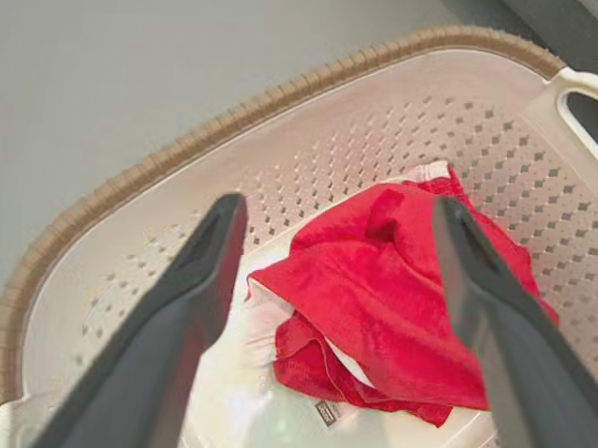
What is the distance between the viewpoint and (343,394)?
0.992 ft

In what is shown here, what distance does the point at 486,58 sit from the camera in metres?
0.235

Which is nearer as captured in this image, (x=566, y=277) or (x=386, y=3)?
(x=566, y=277)

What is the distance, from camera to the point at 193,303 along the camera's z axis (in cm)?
8.0

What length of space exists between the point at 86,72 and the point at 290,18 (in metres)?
0.194

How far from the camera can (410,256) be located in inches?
11.21

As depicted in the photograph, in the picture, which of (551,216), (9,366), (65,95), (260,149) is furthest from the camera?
(65,95)

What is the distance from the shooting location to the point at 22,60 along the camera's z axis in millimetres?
410

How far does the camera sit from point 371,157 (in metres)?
0.291

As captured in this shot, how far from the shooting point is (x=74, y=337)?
0.209 metres

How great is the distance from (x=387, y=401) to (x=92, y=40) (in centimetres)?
39.2

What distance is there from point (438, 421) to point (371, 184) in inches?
6.48

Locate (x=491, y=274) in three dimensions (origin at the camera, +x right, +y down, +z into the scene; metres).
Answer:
(0.035, 0.009, 0.082)

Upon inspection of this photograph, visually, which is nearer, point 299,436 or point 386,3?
point 299,436

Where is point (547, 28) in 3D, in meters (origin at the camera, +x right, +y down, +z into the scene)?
(0.191, -0.150, 0.333)

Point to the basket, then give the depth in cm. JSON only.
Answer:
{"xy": [249, 116], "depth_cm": 21.2}

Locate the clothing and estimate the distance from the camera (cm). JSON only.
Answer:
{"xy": [391, 306], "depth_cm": 28.1}

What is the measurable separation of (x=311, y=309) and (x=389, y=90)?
0.449 ft

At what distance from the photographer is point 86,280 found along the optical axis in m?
0.210
